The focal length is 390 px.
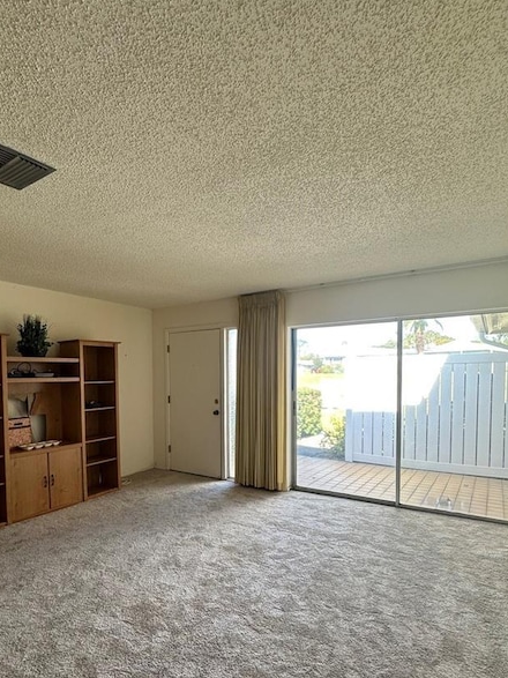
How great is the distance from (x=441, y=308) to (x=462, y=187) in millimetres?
1942

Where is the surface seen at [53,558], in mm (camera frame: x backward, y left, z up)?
(-2702, 1559, -1714)

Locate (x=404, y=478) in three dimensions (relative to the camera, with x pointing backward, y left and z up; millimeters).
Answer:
(-5114, -1949, -1873)

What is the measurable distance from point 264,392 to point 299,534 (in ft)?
6.04

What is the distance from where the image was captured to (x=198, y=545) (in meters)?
3.01

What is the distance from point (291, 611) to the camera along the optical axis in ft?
7.07

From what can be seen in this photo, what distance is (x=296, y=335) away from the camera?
4.99 metres

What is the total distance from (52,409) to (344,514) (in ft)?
11.4

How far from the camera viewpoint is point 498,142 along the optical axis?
6.53 feet

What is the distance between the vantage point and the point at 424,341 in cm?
511

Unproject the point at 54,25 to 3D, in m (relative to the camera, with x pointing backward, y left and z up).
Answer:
(-1.22, 0.58, 0.88)

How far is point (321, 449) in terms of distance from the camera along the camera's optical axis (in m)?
5.70

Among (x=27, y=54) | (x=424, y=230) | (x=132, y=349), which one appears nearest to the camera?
(x=27, y=54)

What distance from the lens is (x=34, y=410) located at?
4201 millimetres

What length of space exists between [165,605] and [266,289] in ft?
11.7

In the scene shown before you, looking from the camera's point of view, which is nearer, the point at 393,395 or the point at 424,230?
the point at 424,230

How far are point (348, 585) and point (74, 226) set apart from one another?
3.05m

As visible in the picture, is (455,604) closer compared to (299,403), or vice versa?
(455,604)

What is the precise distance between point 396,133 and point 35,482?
13.5 feet

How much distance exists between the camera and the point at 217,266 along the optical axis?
3.78m

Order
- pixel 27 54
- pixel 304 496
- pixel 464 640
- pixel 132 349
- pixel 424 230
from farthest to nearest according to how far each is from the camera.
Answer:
pixel 132 349 > pixel 304 496 > pixel 424 230 > pixel 464 640 > pixel 27 54

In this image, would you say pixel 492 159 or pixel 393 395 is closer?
pixel 492 159

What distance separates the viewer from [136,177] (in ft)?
6.89
